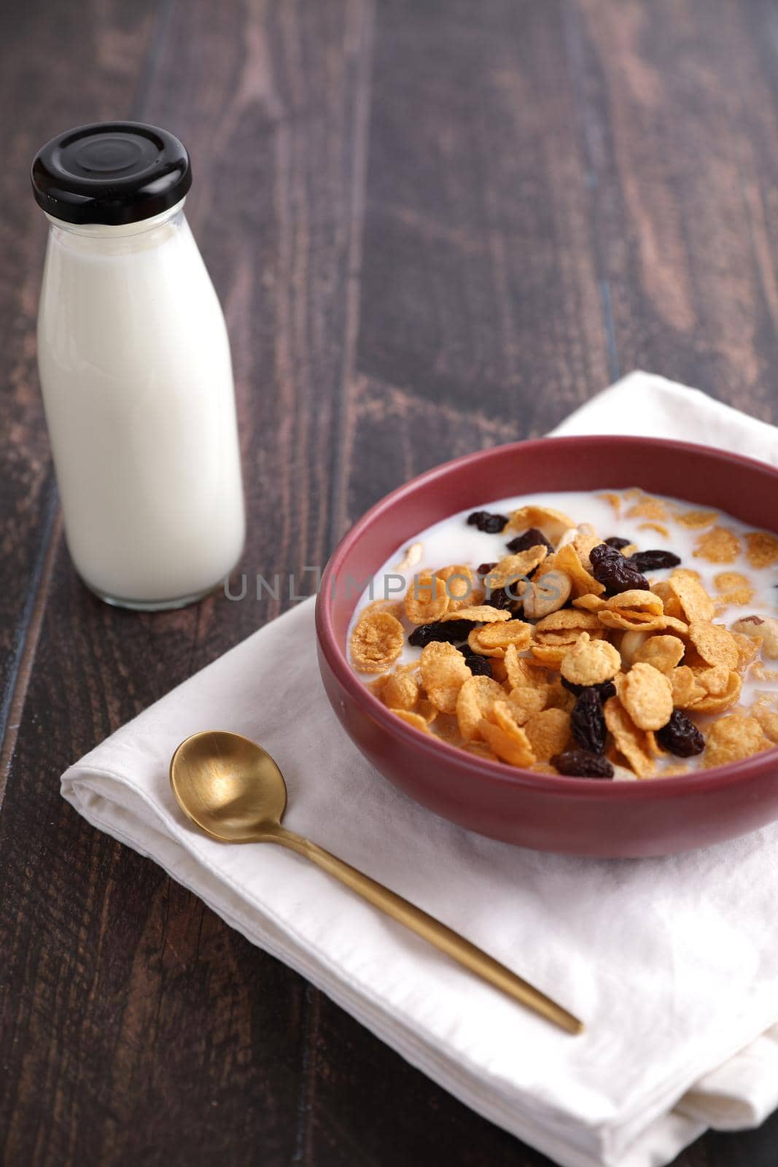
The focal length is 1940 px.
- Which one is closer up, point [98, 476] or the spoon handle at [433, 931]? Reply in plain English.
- The nearer one is the spoon handle at [433, 931].
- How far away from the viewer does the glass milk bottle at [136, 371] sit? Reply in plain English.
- Looks like 559mm.
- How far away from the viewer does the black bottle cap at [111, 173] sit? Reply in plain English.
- 525mm.
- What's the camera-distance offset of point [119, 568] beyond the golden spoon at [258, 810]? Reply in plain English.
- 83mm farther.
